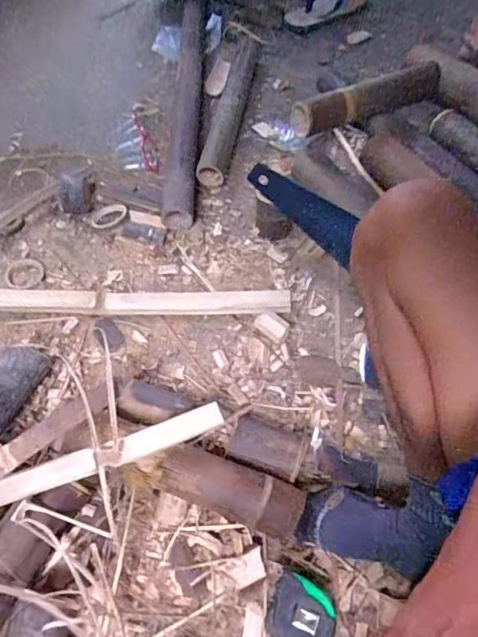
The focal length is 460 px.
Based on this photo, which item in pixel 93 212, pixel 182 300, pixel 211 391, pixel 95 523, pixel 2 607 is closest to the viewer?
pixel 2 607

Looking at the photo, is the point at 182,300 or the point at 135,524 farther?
the point at 182,300

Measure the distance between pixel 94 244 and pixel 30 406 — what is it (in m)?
0.34

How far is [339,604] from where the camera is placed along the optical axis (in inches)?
22.71

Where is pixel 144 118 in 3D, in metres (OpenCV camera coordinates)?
(-0.218, -0.457, 1.070)

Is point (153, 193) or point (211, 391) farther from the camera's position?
point (153, 193)

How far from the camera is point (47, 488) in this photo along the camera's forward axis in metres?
0.56

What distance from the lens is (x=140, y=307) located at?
0.80 meters

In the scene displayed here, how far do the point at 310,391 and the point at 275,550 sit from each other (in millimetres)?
241

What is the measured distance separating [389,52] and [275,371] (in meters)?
0.93

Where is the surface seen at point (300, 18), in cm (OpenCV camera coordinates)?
(15.5, -76.7, 123.3)

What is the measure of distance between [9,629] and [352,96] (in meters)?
1.02

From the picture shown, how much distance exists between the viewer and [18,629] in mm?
502

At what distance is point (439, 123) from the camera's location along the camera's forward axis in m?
0.90

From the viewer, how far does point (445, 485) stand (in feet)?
1.65

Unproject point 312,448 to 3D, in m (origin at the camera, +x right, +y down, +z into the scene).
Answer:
(0.108, 0.193, 0.678)

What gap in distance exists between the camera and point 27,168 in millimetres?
1016

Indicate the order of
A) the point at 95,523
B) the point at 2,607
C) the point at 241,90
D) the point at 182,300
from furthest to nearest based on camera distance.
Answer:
the point at 241,90 → the point at 182,300 → the point at 95,523 → the point at 2,607

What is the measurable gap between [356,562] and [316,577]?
0.06 m

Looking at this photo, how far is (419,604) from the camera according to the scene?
0.28 meters

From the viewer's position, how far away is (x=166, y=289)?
2.792ft

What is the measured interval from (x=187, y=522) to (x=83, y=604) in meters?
0.16

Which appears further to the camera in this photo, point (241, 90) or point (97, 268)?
point (241, 90)
